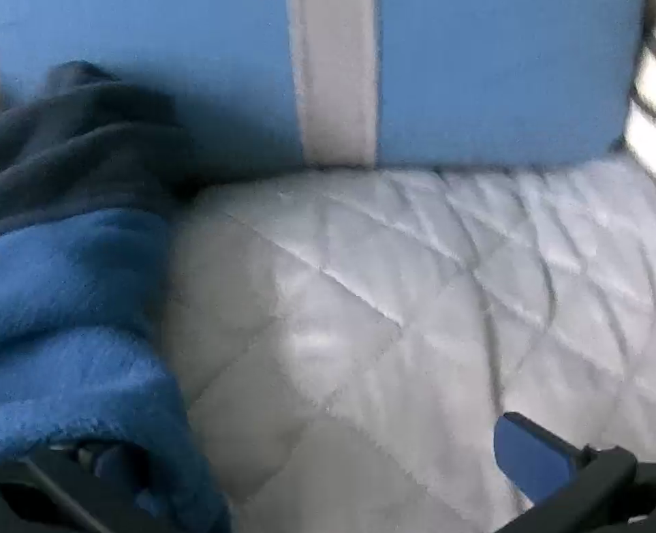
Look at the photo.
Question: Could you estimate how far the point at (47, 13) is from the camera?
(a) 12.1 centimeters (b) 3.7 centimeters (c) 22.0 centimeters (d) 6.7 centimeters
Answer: c

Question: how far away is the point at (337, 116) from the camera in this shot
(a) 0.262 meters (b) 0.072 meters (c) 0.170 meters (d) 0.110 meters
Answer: a

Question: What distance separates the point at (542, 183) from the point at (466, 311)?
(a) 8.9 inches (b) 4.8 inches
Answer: b

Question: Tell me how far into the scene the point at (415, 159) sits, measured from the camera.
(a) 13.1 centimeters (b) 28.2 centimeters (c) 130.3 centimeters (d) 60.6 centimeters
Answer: b

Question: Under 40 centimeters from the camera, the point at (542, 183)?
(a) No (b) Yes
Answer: b

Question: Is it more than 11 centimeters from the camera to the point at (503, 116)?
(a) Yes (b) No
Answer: a

